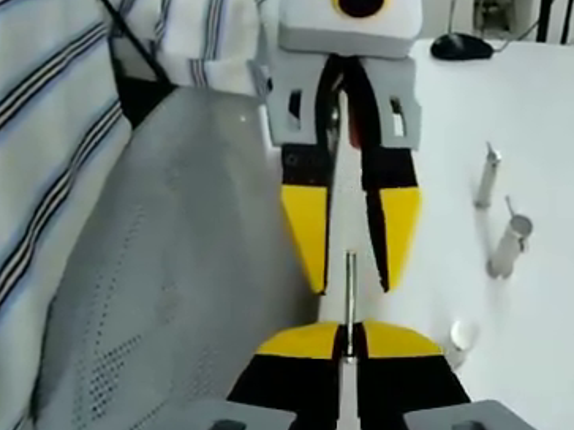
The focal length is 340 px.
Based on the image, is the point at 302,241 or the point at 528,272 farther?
the point at 528,272

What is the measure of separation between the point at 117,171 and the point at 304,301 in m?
0.184

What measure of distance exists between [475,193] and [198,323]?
0.911 ft

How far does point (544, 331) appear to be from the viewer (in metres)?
0.195

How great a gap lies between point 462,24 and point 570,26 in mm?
736

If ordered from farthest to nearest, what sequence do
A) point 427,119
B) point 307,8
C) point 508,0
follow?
point 508,0
point 427,119
point 307,8

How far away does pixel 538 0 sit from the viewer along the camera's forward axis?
1.212 m

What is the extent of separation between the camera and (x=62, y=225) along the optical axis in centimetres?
14.6

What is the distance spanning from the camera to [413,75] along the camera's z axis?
0.548 feet

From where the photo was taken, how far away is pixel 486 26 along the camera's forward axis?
69.91 inches

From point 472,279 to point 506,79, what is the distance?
343 mm

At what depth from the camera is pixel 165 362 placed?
0.203m

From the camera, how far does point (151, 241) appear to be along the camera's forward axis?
22.1 cm

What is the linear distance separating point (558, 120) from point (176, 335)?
1.596 feet

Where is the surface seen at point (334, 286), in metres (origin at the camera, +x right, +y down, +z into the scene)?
(0.039, 0.062, 0.277)

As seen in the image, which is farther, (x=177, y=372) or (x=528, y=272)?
(x=528, y=272)

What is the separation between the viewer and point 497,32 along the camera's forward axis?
1703 mm

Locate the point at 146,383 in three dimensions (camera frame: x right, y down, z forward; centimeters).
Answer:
(-9.4, 11.0, 18.3)

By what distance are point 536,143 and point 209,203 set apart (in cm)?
36.4

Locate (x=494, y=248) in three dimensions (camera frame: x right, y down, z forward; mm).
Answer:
(179, 35, 253)

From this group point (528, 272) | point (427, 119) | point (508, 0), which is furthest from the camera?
point (508, 0)

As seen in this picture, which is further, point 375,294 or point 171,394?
point 375,294

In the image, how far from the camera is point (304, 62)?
0.167 meters
